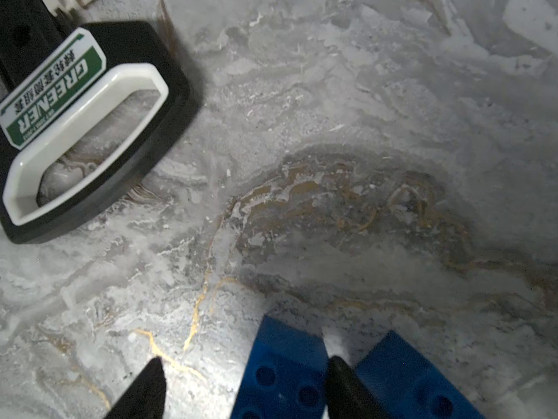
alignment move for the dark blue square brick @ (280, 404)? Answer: Right by 1.1 cm / down by 1.2 cm.
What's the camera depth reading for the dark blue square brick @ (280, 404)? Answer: 9.9 cm.
